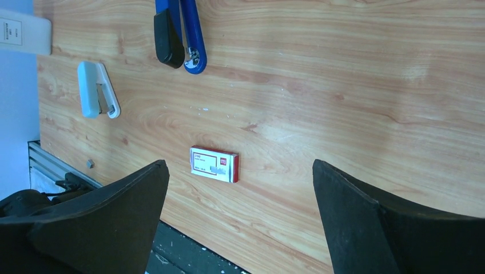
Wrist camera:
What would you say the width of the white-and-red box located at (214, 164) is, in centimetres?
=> 4.1 centimetres
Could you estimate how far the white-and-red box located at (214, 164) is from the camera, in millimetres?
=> 335 millimetres
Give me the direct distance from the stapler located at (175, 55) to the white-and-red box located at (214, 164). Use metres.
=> 0.147 metres
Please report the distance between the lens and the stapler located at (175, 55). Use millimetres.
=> 292 millimetres
